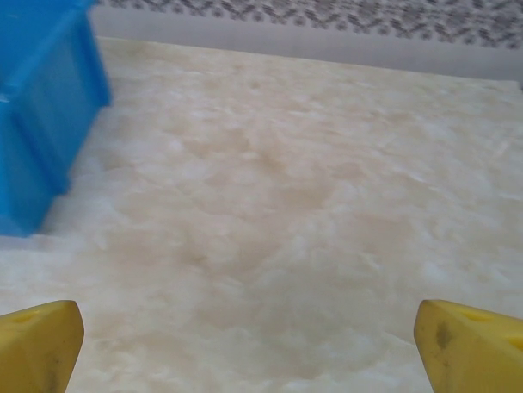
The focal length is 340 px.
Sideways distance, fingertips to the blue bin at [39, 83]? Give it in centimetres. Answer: 16.5 centimetres to the left
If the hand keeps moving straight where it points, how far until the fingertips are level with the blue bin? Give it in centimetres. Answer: 20.9 centimetres
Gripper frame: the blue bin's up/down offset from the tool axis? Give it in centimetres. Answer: 3.3 centimetres up
